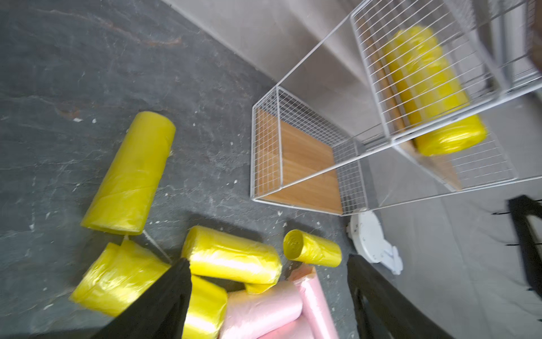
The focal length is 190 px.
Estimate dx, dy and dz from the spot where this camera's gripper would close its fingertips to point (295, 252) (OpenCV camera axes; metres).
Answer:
(0.045, 0.100, 0.242)

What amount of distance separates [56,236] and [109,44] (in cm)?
24.3

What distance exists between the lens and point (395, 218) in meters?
0.727

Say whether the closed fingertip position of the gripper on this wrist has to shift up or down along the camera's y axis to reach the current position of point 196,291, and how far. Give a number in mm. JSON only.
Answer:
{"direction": "down", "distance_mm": 82}

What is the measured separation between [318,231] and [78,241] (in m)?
0.402

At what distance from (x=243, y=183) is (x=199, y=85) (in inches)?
7.40

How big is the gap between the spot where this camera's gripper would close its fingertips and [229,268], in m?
0.169

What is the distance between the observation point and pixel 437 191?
0.650 m

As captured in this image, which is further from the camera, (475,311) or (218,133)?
(475,311)

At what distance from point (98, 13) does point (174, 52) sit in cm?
10.4

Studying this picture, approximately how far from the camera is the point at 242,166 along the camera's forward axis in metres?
0.357

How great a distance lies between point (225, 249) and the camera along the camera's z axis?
23.8 cm

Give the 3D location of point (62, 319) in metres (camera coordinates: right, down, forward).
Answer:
(-0.188, 0.133, 0.172)

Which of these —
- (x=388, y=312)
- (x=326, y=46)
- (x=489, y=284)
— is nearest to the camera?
(x=388, y=312)

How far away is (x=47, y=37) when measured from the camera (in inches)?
8.96

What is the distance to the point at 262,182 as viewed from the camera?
1.114 feet

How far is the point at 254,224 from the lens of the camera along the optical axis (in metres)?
0.334

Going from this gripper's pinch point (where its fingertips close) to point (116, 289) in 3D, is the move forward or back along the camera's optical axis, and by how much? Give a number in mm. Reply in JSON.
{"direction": "forward", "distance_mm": 71}

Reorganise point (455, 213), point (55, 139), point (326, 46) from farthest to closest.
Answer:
point (455, 213), point (326, 46), point (55, 139)

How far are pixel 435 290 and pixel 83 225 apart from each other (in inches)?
34.01

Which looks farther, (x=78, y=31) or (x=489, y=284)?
(x=489, y=284)

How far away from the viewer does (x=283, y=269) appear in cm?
34.4

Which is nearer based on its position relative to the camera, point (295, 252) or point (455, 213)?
point (295, 252)

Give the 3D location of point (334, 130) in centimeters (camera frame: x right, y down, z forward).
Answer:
(22.6, -10.4, 66.4)

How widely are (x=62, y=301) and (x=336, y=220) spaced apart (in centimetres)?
49.5

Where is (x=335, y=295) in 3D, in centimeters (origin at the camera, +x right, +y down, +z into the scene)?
(14.2, 27.1, 41.2)

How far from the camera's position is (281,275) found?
33.8 centimetres
